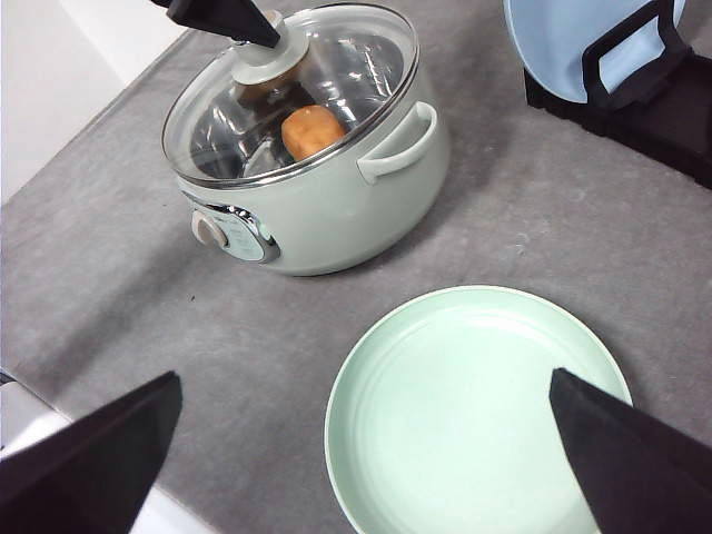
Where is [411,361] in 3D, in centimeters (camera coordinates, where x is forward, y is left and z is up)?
(38.5, -3.5, -7.3)

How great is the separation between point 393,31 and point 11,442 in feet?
1.74

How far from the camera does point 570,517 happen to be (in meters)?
0.29

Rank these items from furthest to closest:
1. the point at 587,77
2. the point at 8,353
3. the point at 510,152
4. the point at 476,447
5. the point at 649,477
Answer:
the point at 8,353
the point at 510,152
the point at 587,77
the point at 476,447
the point at 649,477

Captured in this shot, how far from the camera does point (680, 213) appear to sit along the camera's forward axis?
15.60 inches

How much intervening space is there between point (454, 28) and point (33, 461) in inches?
27.53

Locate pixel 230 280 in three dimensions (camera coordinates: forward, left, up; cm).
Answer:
(51.8, 13.9, -1.6)

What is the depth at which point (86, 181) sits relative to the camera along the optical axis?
746 mm

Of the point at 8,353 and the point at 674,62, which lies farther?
the point at 8,353

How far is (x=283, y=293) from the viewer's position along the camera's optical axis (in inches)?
19.03

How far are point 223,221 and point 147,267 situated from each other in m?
0.21

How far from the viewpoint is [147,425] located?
0.10 metres

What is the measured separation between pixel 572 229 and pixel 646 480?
36.9 centimetres

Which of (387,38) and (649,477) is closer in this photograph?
(649,477)

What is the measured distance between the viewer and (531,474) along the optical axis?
31.6 centimetres

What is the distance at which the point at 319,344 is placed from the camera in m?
0.43

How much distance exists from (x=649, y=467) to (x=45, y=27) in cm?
169.0

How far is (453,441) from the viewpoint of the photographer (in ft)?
1.12

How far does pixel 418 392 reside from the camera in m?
0.37

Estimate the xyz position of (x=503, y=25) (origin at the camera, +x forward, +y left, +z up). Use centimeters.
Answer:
(63.0, -17.1, 30.0)

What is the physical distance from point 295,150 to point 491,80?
0.25m

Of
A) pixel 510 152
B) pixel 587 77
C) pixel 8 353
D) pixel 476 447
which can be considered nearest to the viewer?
pixel 476 447
